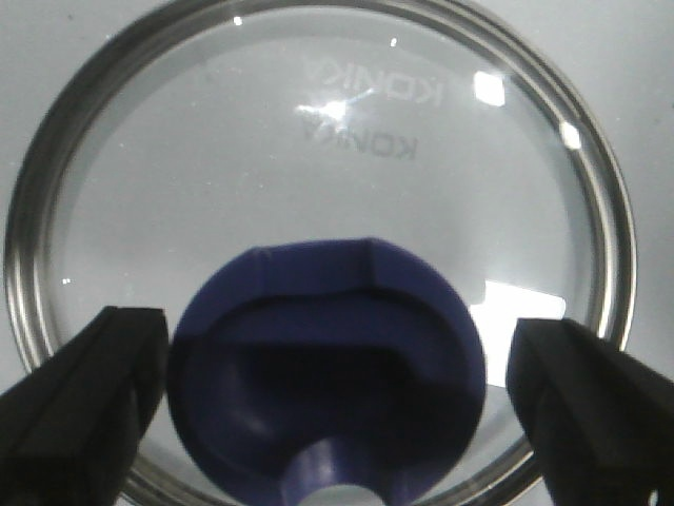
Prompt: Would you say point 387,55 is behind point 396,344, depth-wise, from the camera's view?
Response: yes

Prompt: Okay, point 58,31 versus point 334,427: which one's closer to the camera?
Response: point 334,427

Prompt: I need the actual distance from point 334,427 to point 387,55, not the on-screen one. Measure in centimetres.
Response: 9.9 centimetres

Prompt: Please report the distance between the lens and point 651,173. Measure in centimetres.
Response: 15.4 centimetres

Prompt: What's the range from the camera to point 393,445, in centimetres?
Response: 10.8 centimetres

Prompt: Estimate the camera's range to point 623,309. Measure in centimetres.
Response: 15.5 centimetres

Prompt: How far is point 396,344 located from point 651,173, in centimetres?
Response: 10.3 centimetres

